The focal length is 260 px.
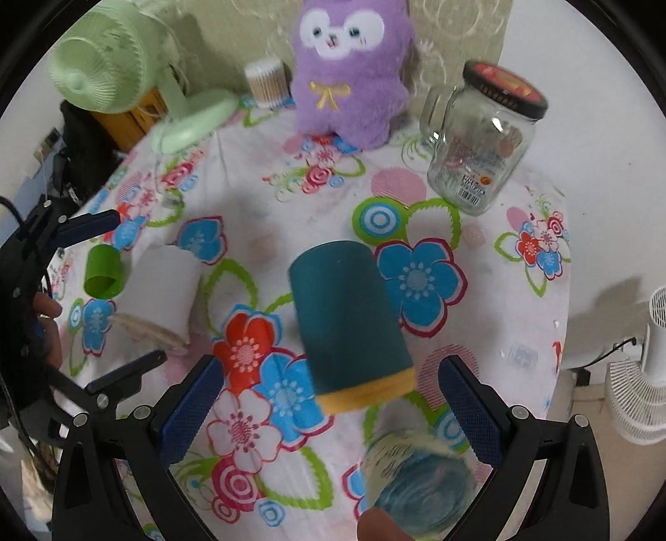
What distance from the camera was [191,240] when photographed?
0.795 feet

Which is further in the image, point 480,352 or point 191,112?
point 191,112

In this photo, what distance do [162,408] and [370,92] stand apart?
0.287 meters

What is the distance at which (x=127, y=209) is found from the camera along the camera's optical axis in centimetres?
27.7

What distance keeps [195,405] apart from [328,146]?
0.950 feet

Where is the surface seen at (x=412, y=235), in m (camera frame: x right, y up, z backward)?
(0.075, 0.045, -0.225)

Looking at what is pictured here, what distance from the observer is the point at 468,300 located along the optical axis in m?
0.200

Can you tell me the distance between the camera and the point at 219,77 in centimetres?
32.4

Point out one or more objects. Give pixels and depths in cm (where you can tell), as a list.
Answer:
- small green cup [102, 271]
- white fan [641, 395]
- patterned cup [416, 487]: 9.7 cm

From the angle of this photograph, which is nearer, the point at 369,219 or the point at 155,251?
the point at 155,251

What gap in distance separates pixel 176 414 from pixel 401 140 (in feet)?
1.083

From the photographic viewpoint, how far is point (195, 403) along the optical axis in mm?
81

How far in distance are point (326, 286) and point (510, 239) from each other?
205 mm

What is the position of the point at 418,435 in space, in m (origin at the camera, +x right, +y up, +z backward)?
(0.060, -0.104, -0.147)

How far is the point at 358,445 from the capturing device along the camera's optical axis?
0.168 m

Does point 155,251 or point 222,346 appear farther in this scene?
point 222,346

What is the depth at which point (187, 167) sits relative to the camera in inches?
11.35

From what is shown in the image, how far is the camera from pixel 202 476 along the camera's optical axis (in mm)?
160
